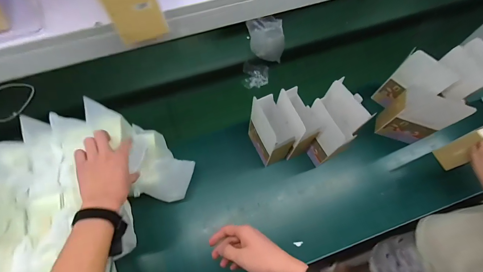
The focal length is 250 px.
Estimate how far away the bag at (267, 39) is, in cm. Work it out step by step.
Endpoints: (268, 16), (268, 61)
Physical span ≈ 16.2 cm
Span in pixels = 61 - 16 = 45 px
Depth = focal length · physical span / span in pixels = 250 · 16.2 / 45 = 90.0 cm
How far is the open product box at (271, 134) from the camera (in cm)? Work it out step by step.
Endpoints: (253, 97), (282, 159)
Physical span ≈ 18.3 cm
Span in pixels = √((282 - 253)² + (159 - 97)²) = 68 px
Depth = focal length · physical span / span in pixels = 250 · 18.3 / 68 = 67.3 cm
